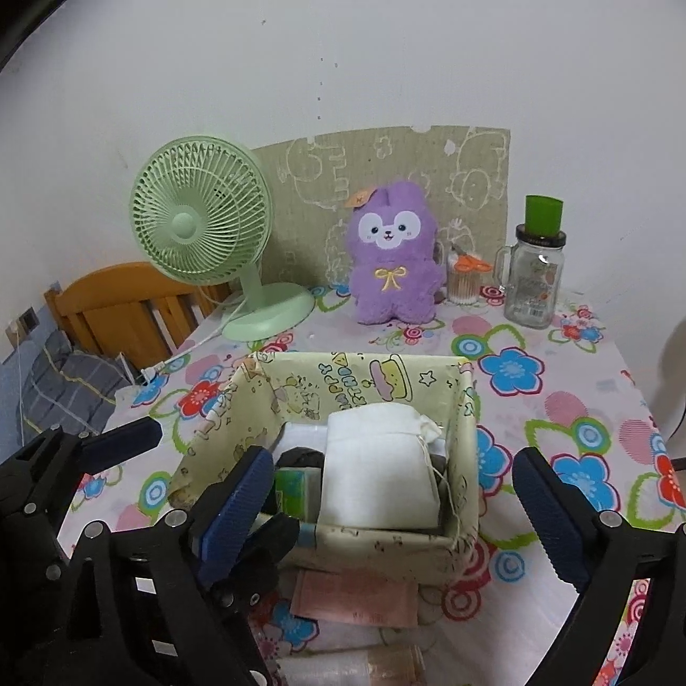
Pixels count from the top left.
[request] Quick one: tapping the purple toy to move it nearer the green fan. left or right side, as seen in the image?
[reply] right
[request] If you're looking at the green fan in the image and want to look at the purple toy next, which way do you shift your gaze, right or left?
[reply] right
[request] Suppose a person claims the purple toy is closer to the lens than the green fan. Is that person wrong or right?
[reply] wrong
[request] If someone said the purple toy is farther from the camera than the green fan, would they be right or wrong?
[reply] right
